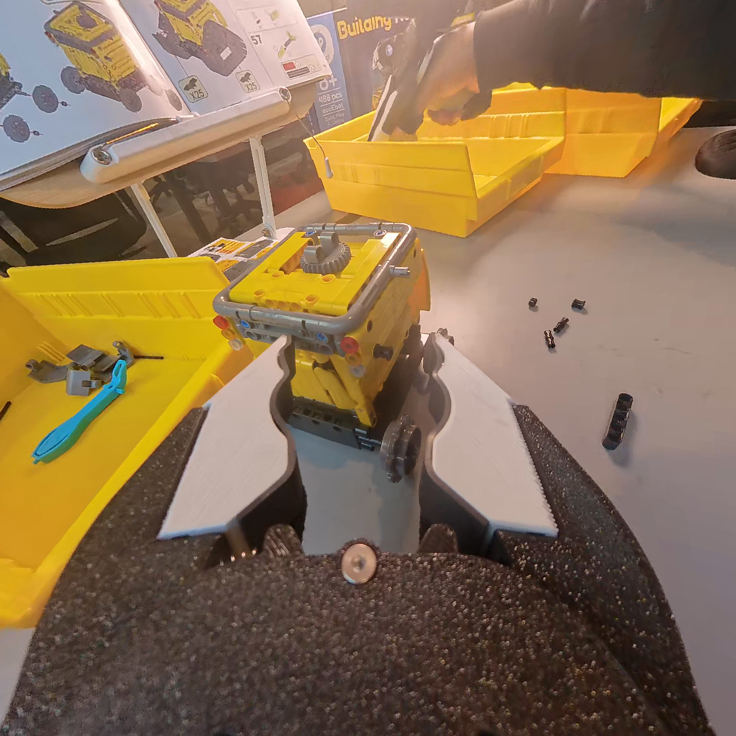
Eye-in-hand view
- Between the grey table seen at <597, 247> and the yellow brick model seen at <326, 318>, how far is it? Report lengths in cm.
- 33 centimetres
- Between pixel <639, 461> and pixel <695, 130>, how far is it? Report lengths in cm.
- 60 centimetres
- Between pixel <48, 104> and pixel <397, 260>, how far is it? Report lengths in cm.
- 28 centimetres
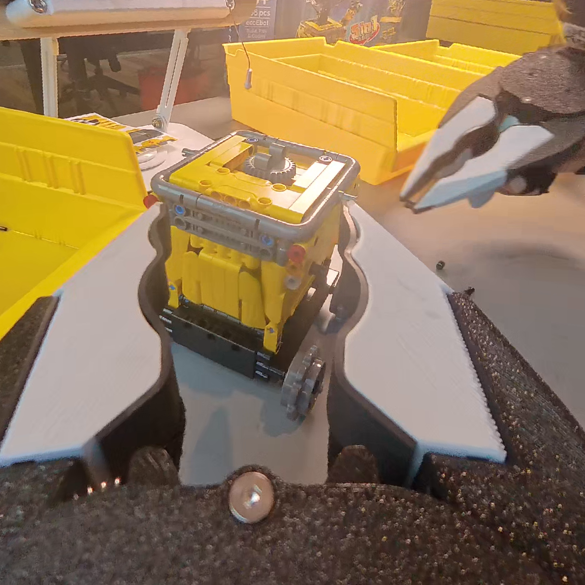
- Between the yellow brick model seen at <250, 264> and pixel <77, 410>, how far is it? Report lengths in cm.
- 13 centimetres
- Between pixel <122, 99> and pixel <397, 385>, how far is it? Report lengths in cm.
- 270 centimetres
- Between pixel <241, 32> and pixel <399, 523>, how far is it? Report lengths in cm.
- 70 centimetres
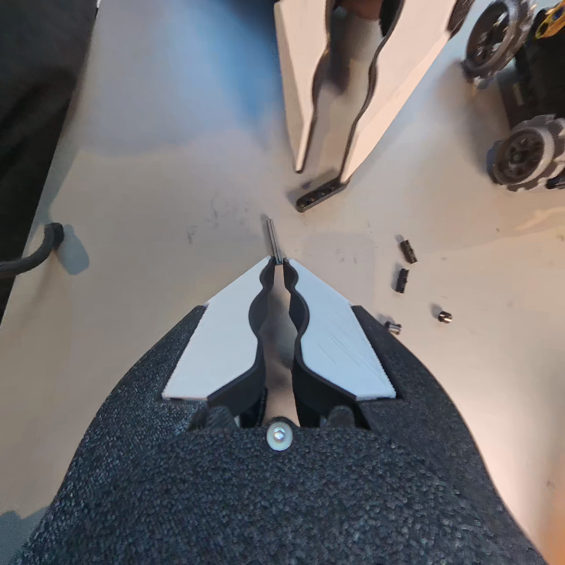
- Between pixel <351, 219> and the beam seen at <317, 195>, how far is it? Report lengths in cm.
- 3 centimetres
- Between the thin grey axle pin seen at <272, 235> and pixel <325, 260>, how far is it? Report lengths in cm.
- 4 centimetres
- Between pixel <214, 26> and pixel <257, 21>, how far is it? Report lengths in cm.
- 3 centimetres
